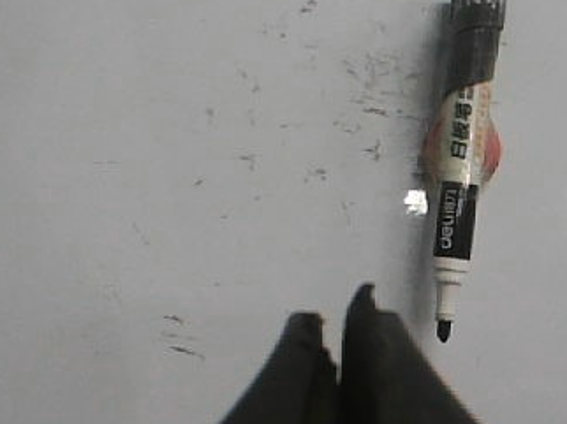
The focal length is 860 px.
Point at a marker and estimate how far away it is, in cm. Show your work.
Location: (462, 145)
Edge pixels: (423, 148), (497, 162)
Apparent size = sqrt((497 - 423)^2 + (162 - 148)^2) = 75 px
True size ≈ 2.9 cm
Distance from the camera = focal length * true size / apparent size = 860 * 2.9 / 75 = 33.3 cm
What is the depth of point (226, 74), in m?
0.347
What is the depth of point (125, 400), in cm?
33.5
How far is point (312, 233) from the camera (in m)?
0.342
